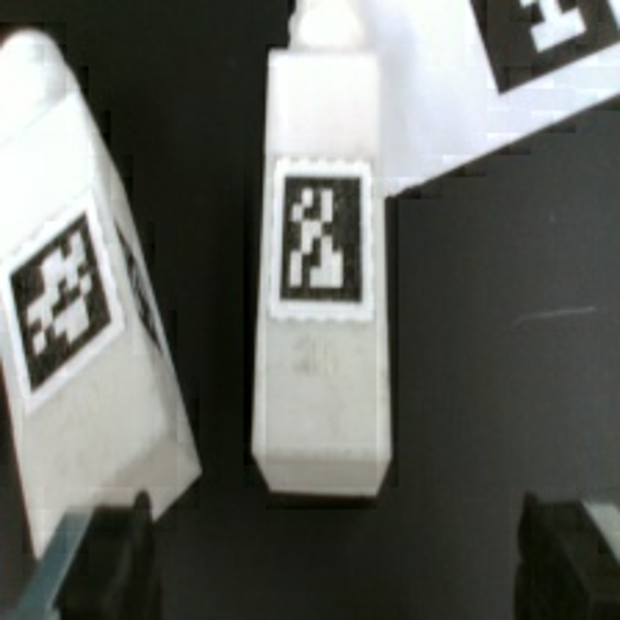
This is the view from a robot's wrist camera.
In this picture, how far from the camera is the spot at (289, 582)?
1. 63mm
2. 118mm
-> 2
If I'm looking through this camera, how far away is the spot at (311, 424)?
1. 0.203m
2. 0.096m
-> 2
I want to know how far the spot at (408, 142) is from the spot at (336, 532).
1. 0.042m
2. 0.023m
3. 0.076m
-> 3
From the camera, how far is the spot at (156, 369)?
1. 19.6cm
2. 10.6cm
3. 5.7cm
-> 2
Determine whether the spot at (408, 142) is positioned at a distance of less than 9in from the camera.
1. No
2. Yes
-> 2
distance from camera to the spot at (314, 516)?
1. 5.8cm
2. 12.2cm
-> 2
